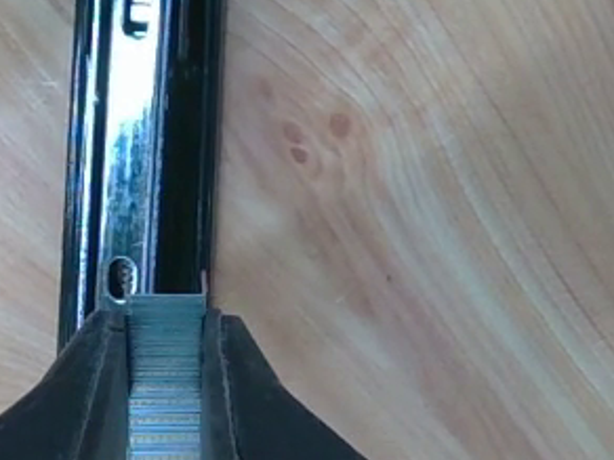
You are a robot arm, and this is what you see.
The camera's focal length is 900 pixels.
What's the depth of the point at x=289, y=261 in this frame in centimetres?
21.5 centimeters from the camera.
Determine the distance from the point at x=196, y=5 to the point at x=289, y=261. Report lengths in centimetres.
About 6.5 centimeters apart.
In this picture, how far from the camera is the point at x=38, y=108 in centimetres?
Roughly 20.6 centimeters from the viewpoint.
How far from the camera would you say the point at x=219, y=257 is in centimetres?
About 21.4 centimeters from the camera.
Guess how far the point at x=101, y=141 is from the lens. Report lengths in centimetres.
It's about 18.1 centimeters away.
I'm wondering how far the point at x=219, y=257 is from the point at x=261, y=53. Report lengths in centimetres.
Close to 4.8 centimeters.
Range to the point at x=196, y=5 in centimetres?
Maybe 18.3 centimeters.
